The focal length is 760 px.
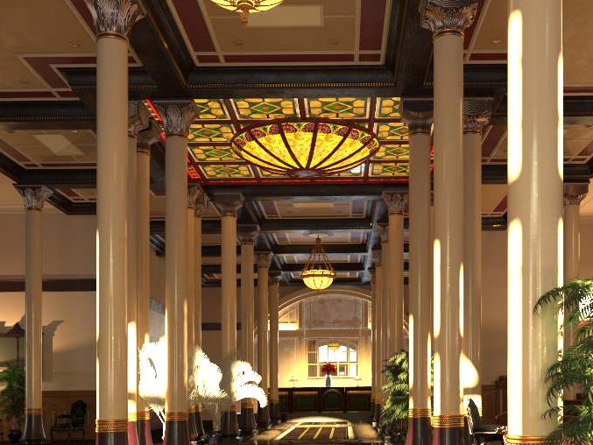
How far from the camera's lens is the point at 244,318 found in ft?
70.0

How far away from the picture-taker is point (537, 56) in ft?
16.4

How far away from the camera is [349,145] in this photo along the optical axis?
1510 centimetres

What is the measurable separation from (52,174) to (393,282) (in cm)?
801

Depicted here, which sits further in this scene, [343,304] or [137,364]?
[343,304]

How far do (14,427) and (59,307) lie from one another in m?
3.39

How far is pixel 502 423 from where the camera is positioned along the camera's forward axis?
2145cm

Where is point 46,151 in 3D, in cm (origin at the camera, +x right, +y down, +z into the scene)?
(-510, -136, 1668)

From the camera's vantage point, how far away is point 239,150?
15.8 meters

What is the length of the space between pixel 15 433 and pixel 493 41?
15048 mm

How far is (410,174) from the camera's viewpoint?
12713 mm

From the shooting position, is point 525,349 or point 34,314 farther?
point 34,314

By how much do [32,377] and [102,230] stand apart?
9.32 m

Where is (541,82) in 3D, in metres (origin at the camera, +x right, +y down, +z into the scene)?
(1.52, -0.86, 4.95)

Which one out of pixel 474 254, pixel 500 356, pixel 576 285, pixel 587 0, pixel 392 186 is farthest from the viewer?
pixel 500 356

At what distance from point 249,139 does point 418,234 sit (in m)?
4.31

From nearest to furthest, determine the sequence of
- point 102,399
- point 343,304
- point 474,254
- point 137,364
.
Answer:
point 102,399 → point 474,254 → point 137,364 → point 343,304

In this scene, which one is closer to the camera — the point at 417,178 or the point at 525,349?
the point at 525,349

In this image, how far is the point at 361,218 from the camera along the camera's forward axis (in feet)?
73.5

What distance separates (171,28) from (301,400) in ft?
70.9

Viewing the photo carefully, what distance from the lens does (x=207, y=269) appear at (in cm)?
3025

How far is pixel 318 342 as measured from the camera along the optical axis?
33792 mm

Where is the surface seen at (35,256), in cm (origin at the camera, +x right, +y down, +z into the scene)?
(-580, 80, 1770)
